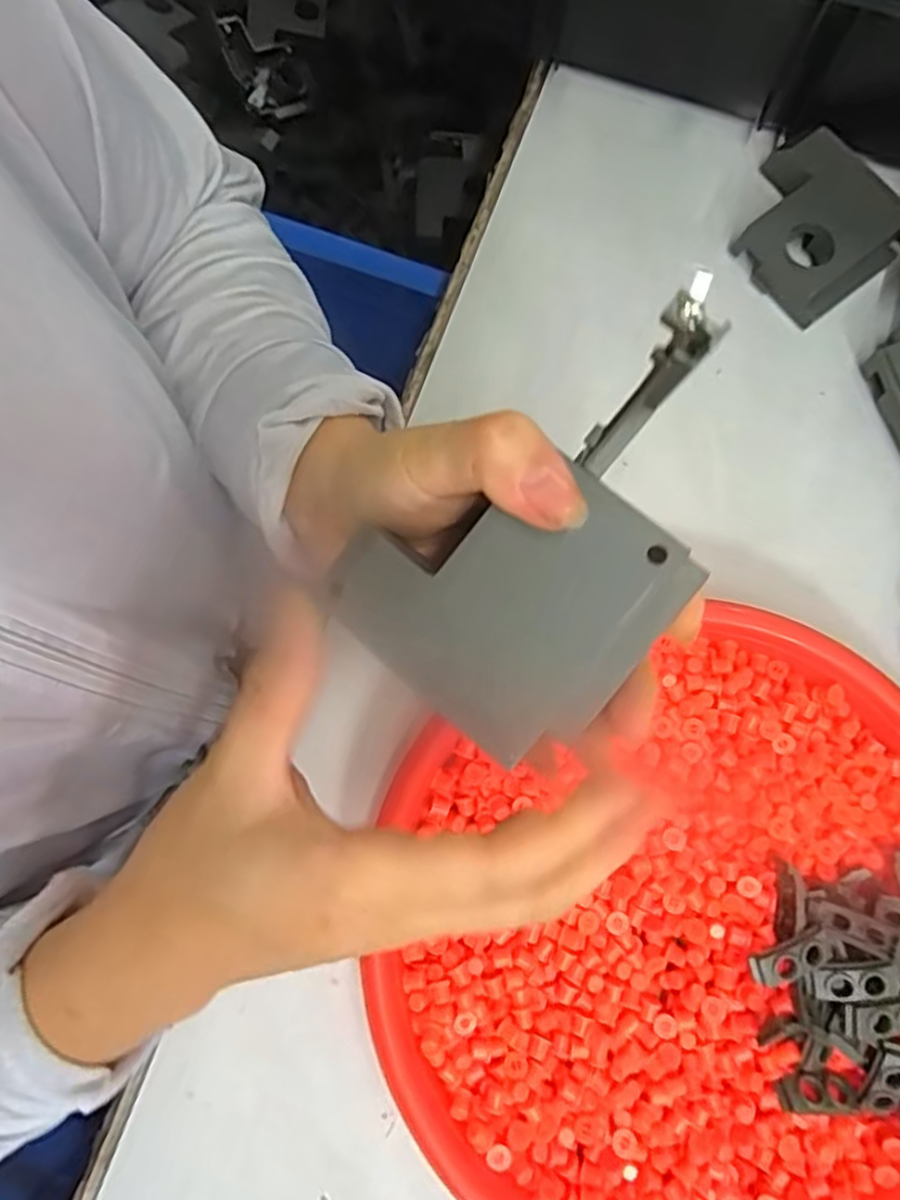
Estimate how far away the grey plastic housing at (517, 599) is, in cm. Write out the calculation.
Edge pixels: (361, 537), (592, 723)
True size ≈ 7.8 cm
Size in the image = √((592 − 361)² + (723 − 537)²) = 297 px
Focal length ≈ 700 px
Depth = focal length × true size / size in the image = 700 × 7.8 / 297 = 18.4 cm
